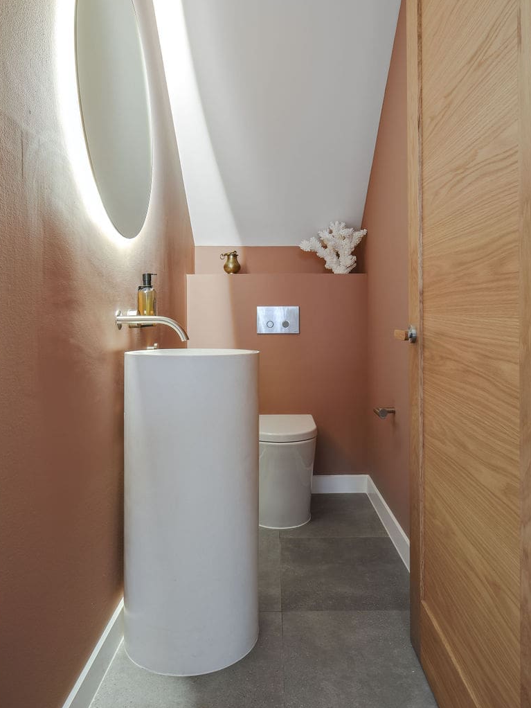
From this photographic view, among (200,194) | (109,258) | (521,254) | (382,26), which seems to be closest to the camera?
(521,254)

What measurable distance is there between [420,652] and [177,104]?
89.1 inches

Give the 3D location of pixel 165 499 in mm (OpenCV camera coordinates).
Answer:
(-247, 354, 1275)

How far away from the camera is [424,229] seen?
1.29 metres

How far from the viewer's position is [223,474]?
1.30 m

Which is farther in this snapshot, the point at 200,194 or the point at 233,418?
the point at 200,194

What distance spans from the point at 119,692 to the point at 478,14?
1669 mm

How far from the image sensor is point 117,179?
1.45 meters

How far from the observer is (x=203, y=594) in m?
1.30

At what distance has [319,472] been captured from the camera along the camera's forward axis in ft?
8.94

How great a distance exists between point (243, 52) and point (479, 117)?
1.53 meters

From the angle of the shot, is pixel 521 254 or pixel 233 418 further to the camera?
pixel 233 418

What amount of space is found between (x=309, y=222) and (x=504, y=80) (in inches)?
77.6

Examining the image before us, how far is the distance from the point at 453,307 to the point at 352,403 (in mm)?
1678

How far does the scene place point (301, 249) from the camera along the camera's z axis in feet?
9.44

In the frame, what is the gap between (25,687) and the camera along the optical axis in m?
0.93

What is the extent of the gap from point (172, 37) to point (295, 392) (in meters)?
1.76

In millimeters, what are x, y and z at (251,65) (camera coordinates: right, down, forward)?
(-61, -1261, 2141)

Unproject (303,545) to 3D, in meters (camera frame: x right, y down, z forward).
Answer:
(0.15, 0.75, 2.06)

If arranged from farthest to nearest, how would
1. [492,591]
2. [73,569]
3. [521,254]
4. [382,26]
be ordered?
[382,26]
[73,569]
[492,591]
[521,254]

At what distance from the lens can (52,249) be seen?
1042mm

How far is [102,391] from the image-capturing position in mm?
1313

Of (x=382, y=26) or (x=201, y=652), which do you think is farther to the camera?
(x=382, y=26)
